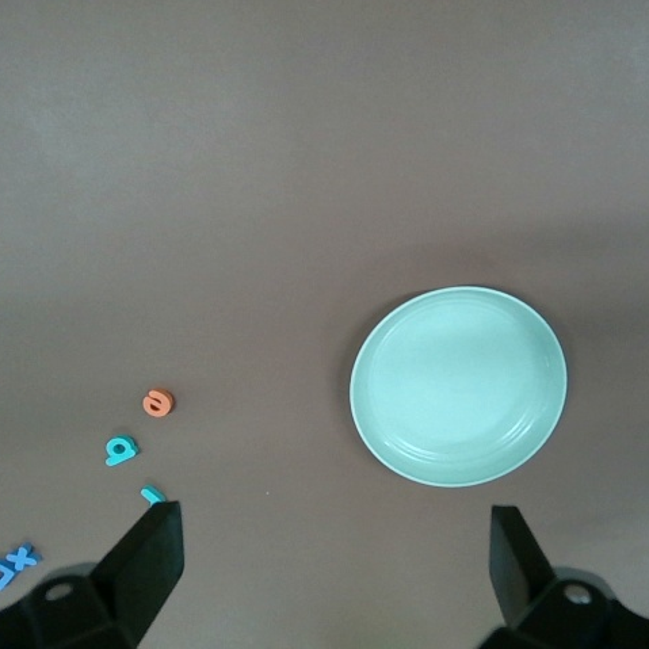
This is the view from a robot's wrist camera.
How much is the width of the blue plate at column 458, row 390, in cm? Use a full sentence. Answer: The span of the blue plate at column 458, row 390 from edge to edge is 19.8 centimeters.
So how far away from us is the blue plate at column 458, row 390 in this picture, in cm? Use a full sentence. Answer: The estimated depth of the blue plate at column 458, row 390 from the camera is 49.9 centimeters.
